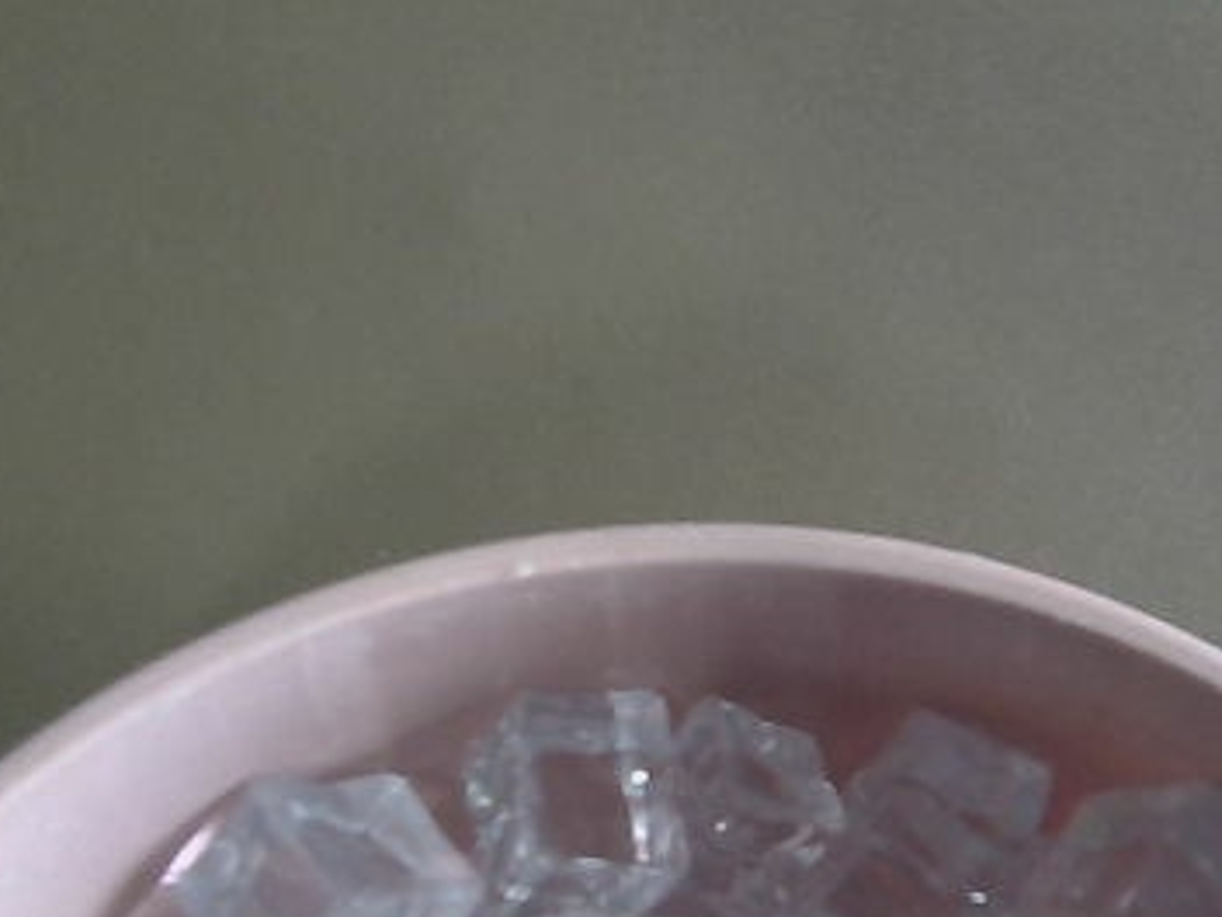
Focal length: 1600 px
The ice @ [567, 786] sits 18.8 centimetres from the camera.
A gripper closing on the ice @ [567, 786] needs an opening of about 2.4 centimetres.
